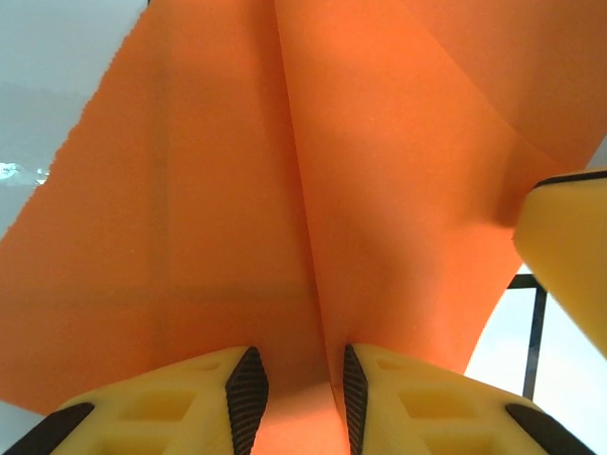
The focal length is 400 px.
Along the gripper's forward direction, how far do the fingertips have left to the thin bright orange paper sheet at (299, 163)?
About 1.1 cm, forward only.
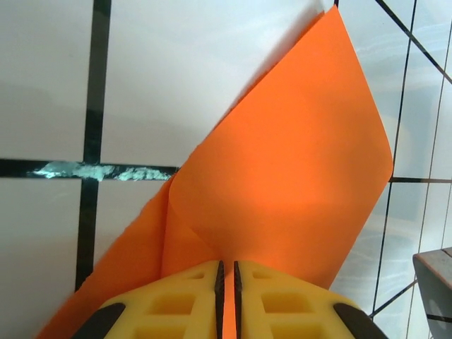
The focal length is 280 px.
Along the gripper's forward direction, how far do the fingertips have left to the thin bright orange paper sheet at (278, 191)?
About 2.1 cm, forward only.
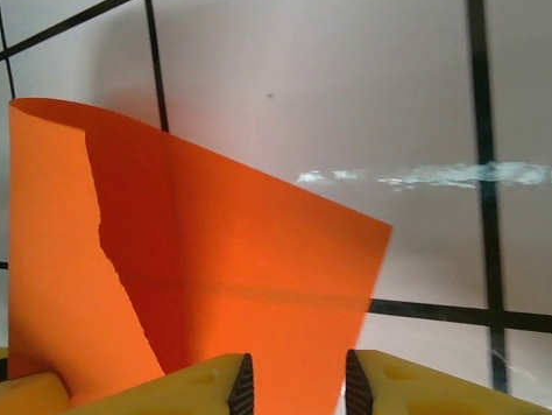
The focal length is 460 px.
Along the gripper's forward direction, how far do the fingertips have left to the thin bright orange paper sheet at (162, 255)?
About 6.9 cm, forward only.
